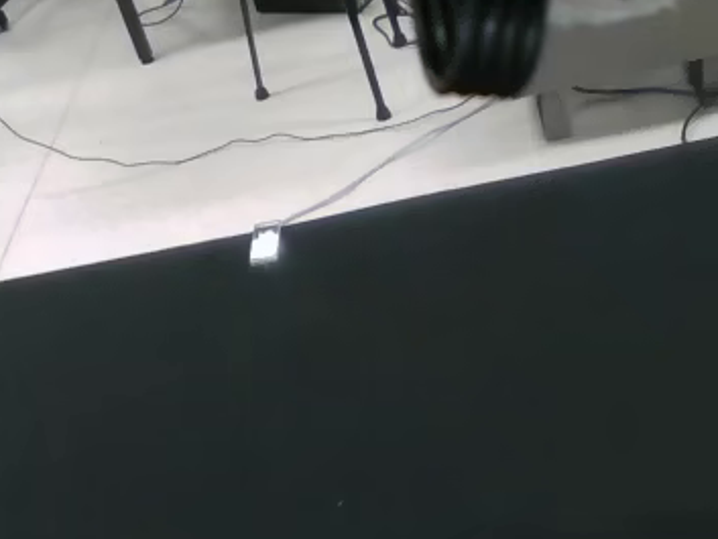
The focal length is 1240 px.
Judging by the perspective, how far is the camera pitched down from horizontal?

32°

